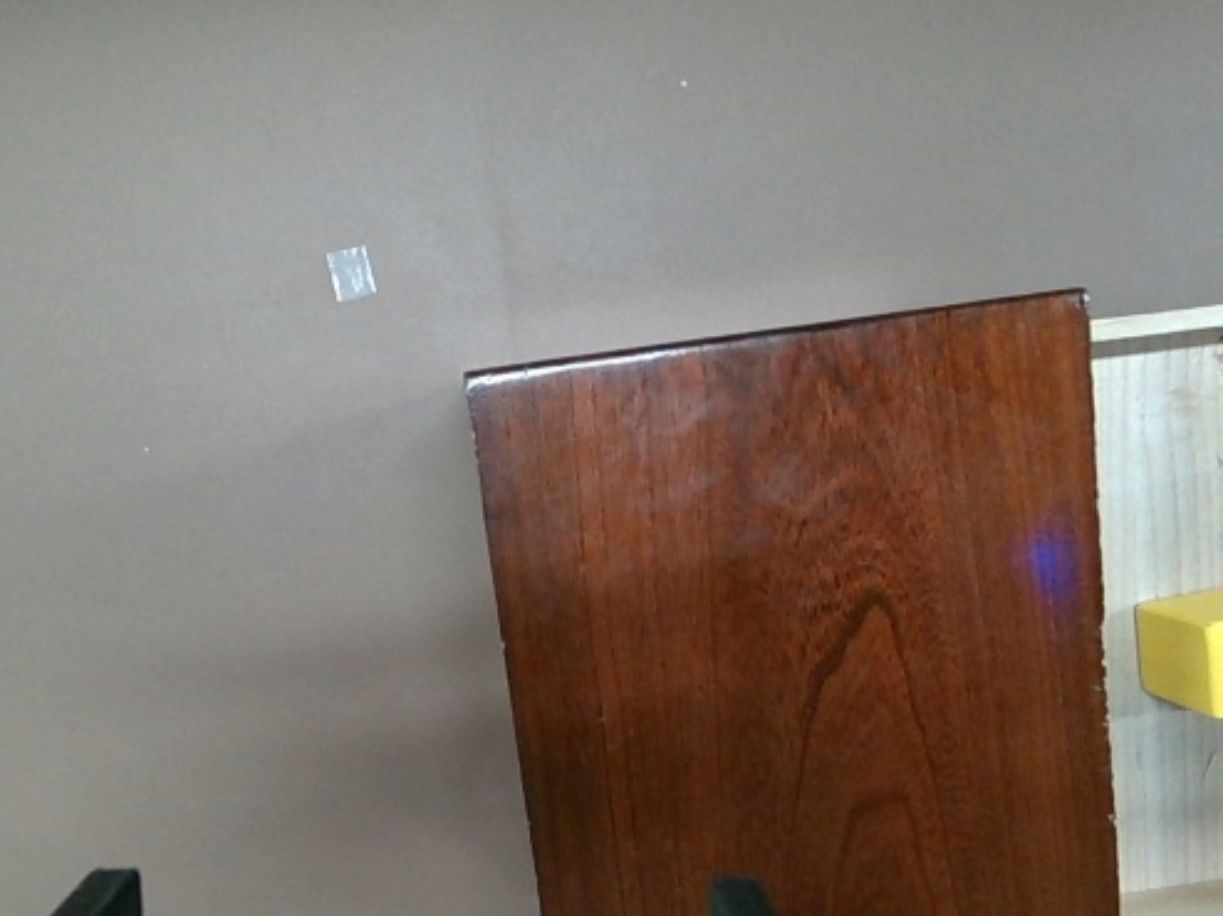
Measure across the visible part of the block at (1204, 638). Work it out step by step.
Physical span ≈ 6.3 cm
Opposite edges: (1204, 592), (1204, 714)
Apparent span = 714 - 592 = 122 px
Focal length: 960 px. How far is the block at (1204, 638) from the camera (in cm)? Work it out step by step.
Depth = focal length · physical span / apparent span = 960 · 6.3 / 122 = 49.6 cm
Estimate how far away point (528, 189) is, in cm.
57.5
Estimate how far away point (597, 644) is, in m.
0.398
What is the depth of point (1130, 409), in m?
0.486
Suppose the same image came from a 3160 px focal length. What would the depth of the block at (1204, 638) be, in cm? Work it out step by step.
Depth = focal length · physical span / apparent span = 3160 · 6.3 / 122 = 163.2 cm
